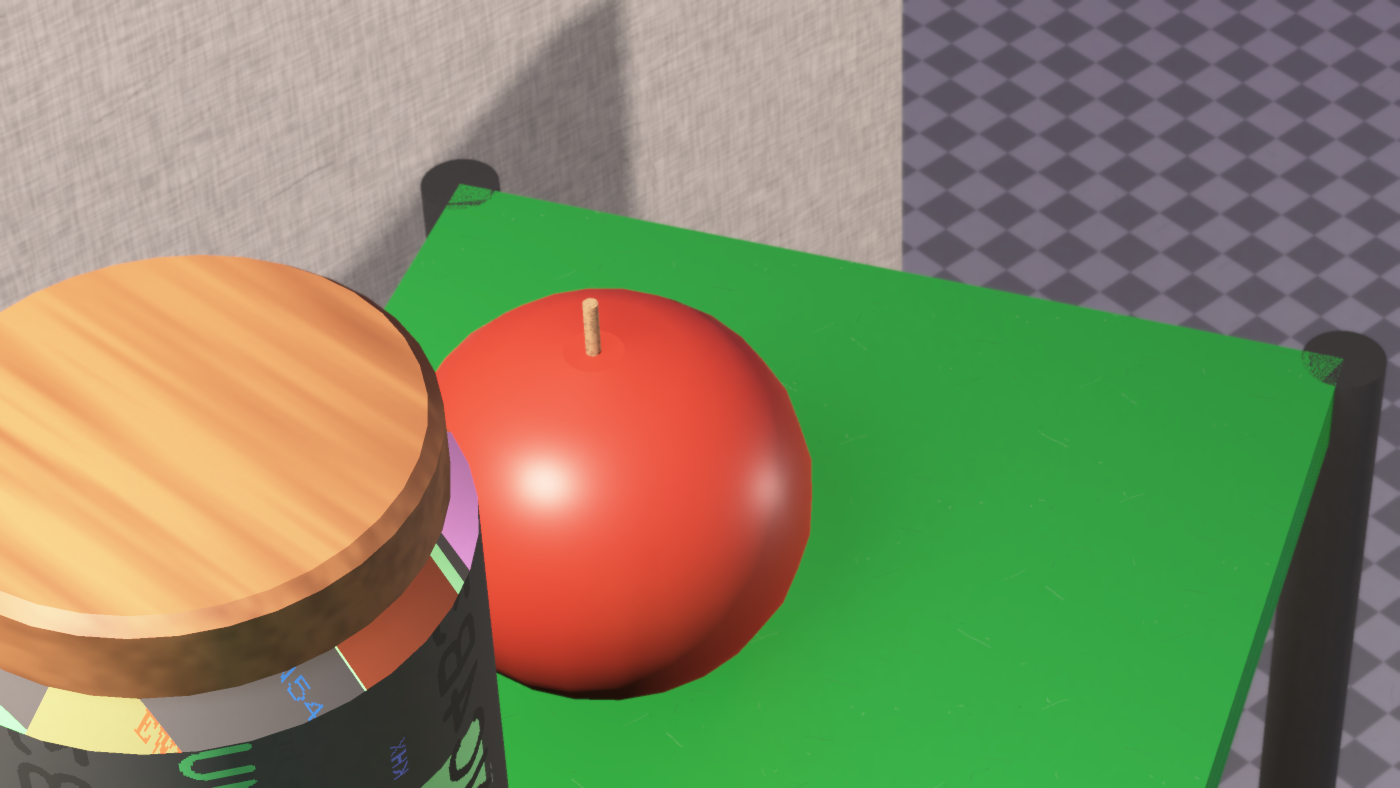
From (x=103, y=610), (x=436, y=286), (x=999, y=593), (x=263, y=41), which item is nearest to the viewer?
(x=103, y=610)

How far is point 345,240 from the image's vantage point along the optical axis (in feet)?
4.24

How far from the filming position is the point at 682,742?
0.62 meters

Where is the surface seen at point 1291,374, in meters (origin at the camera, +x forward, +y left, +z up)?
(0.680, -0.108, 0.004)

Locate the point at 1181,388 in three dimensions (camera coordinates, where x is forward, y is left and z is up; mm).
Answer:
(678, -88, 1)

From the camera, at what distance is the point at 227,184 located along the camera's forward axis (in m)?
1.24

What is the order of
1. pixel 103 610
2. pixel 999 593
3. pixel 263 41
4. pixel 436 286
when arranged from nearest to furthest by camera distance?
pixel 103 610
pixel 999 593
pixel 436 286
pixel 263 41

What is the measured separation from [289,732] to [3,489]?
49 millimetres

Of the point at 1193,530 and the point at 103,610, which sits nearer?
the point at 103,610

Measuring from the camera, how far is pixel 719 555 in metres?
0.59

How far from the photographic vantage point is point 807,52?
1.42 meters

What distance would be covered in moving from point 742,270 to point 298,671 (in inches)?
9.58

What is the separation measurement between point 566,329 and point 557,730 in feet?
0.23

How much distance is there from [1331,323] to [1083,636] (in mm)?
2302

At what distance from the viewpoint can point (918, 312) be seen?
2.283 feet

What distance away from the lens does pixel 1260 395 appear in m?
0.68

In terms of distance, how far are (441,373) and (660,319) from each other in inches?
1.47

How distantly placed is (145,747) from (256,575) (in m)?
0.03

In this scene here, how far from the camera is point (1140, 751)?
61.4 centimetres

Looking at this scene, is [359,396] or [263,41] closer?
[359,396]

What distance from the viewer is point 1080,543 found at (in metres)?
0.65

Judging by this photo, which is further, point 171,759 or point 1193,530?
point 1193,530

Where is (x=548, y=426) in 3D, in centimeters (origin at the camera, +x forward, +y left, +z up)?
(58.8, 2.4, -0.5)
